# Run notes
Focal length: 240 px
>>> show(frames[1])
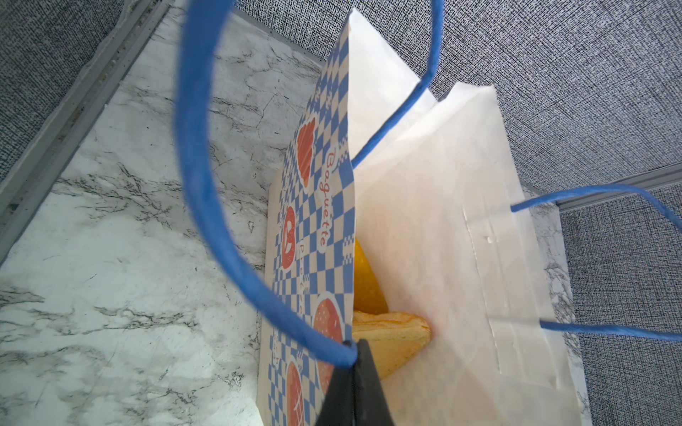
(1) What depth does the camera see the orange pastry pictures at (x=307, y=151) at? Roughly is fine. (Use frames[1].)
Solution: 15 centimeters
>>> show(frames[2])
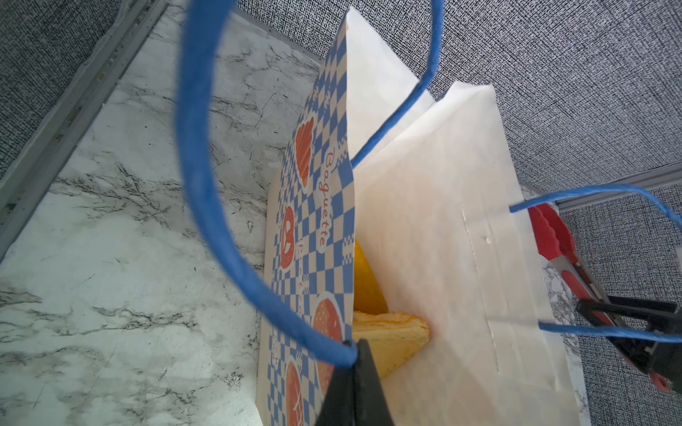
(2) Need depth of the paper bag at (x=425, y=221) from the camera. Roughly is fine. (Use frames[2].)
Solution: 23 centimeters
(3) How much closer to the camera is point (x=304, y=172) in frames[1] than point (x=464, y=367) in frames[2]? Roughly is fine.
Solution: 4 centimeters
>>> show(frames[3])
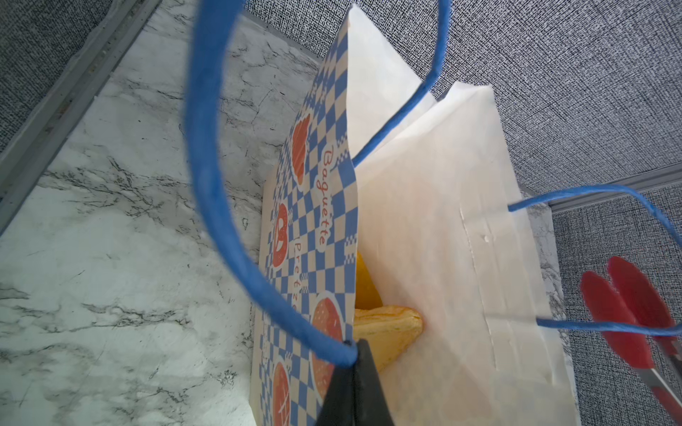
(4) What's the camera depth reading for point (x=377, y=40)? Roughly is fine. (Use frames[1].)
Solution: 14 centimeters
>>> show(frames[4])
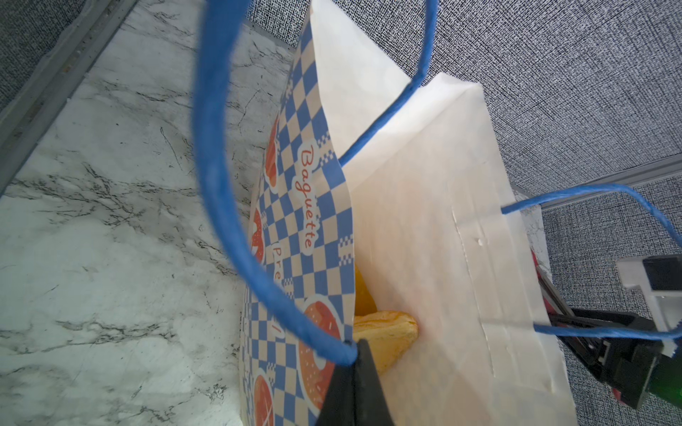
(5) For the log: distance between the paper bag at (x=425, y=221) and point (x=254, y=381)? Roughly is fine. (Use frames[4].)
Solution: 17 centimeters
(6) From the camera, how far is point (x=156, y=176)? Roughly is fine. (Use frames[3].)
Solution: 30 centimeters
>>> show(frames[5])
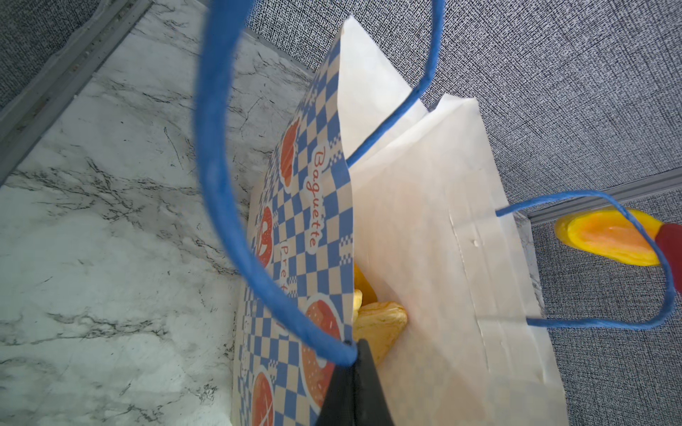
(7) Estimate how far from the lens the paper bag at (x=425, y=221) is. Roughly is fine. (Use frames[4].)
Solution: 21 centimeters
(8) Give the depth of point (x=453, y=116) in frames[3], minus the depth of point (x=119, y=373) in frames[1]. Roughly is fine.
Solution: -7 centimeters
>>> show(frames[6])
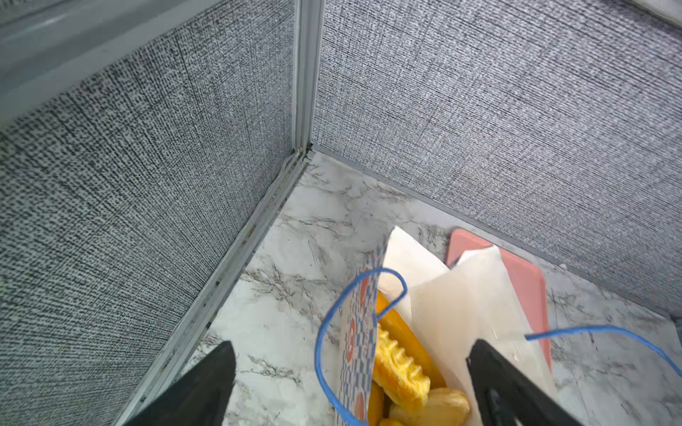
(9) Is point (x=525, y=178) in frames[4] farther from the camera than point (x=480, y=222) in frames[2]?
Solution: Yes
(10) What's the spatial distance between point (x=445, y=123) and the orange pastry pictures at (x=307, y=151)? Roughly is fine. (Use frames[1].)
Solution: 11 centimeters
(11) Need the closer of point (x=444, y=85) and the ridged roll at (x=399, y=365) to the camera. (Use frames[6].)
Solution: The ridged roll at (x=399, y=365)
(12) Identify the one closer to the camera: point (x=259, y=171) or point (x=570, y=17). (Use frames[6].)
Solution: Point (x=570, y=17)
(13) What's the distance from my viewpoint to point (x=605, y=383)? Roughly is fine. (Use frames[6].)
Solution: 55 centimeters
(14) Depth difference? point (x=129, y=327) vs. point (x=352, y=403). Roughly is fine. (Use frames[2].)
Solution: 19 centimeters
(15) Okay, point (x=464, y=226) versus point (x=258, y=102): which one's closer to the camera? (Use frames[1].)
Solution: Point (x=464, y=226)
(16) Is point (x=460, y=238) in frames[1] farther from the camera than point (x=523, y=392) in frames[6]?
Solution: Yes
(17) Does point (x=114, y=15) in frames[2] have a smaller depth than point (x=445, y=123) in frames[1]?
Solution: No
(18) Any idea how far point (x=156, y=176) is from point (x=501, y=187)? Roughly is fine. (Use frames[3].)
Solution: 37 centimeters
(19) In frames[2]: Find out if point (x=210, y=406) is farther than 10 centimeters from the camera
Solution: Yes
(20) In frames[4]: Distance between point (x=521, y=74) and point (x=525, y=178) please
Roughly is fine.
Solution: 38 centimeters
